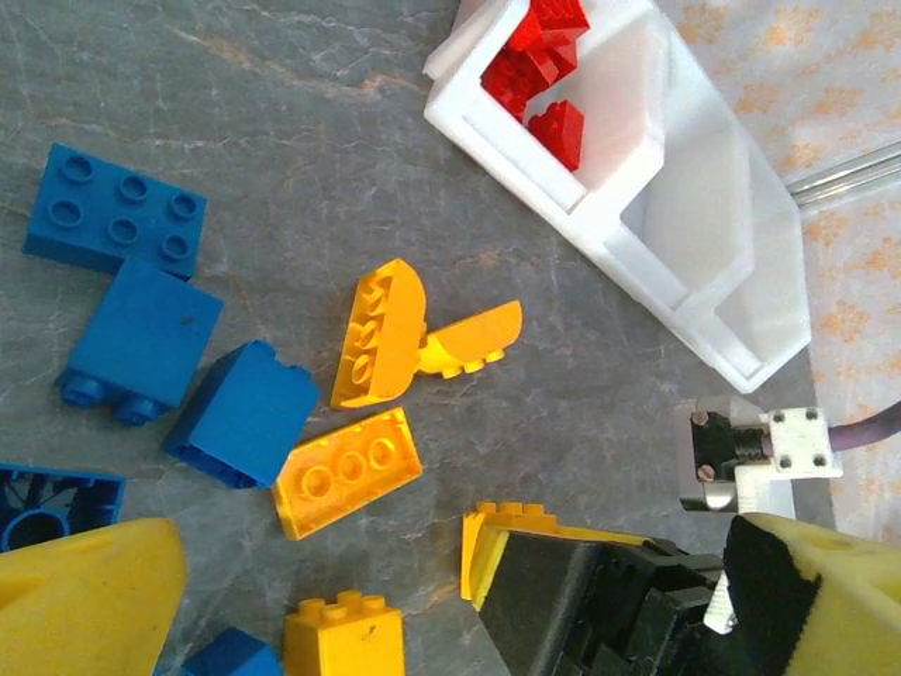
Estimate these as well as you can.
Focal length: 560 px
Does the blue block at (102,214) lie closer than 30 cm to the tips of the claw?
Yes.
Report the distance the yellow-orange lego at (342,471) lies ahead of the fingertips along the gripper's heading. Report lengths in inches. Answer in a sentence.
The along-axis distance from the fingertips to the yellow-orange lego at (342,471) works out to 4.3 in.
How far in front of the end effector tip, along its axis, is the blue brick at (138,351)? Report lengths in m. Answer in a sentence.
Along where the gripper points, the separation between its tips and the blue brick at (138,351) is 0.075 m.
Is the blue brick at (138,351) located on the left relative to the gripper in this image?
Yes.
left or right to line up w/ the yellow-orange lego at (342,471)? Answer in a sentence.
With the gripper as reference, the yellow-orange lego at (342,471) sits to the left.
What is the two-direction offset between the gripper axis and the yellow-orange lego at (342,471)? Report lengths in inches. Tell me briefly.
It's 1.7 in left and 2.9 in down.
